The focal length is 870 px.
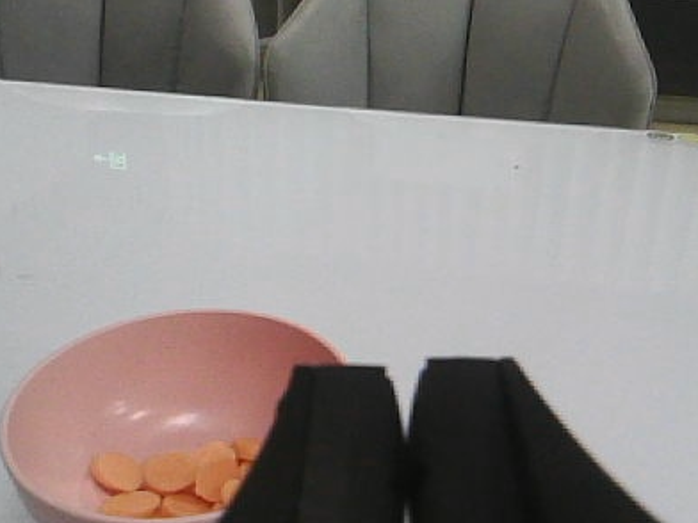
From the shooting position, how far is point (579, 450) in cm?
9.0

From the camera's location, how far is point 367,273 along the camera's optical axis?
1.863 ft

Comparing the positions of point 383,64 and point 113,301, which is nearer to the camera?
point 113,301

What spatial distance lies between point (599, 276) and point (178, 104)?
0.487 meters

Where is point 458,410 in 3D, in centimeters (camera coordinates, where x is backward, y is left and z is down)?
(-10.2, -1.3, 1.7)

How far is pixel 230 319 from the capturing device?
0.414 meters

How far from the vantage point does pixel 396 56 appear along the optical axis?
1118 mm

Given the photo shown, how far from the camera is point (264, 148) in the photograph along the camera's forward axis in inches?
30.41

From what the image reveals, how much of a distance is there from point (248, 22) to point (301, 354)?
2.505ft

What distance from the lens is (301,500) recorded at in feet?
0.279

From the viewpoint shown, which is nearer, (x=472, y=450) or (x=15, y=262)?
(x=472, y=450)

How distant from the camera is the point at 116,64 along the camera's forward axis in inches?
47.06

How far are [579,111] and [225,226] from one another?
56.6 cm

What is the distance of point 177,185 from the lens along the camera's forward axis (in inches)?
27.13

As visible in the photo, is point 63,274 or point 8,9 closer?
point 63,274

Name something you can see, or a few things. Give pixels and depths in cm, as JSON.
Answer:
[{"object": "pink bowl", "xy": [143, 433], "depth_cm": 40.7}]

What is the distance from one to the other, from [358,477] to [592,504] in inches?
0.88

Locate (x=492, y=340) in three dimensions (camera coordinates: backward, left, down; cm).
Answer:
(-50.0, -8.1, 4.5)
